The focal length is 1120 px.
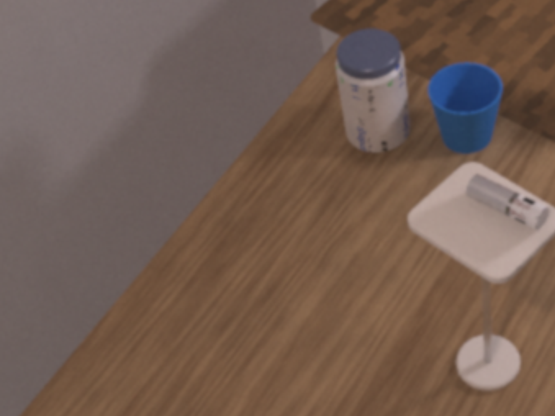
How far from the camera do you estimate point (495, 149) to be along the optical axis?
4.251 feet

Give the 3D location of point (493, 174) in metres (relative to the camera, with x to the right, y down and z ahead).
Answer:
(0.188, -0.030, 0.967)

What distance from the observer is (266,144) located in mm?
1358

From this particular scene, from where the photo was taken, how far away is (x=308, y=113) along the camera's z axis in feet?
4.534

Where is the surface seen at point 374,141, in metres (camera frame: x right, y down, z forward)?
(0.112, -0.077, 1.301)

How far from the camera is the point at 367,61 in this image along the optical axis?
1232 millimetres

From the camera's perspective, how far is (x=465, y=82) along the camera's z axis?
1.301 metres

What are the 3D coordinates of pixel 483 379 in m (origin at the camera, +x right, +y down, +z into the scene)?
(0.203, 0.169, 1.089)

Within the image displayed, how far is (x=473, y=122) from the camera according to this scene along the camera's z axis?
124.6 centimetres

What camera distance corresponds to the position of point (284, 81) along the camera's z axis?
2.092m

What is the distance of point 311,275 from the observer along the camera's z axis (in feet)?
3.995

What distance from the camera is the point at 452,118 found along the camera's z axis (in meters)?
1.246
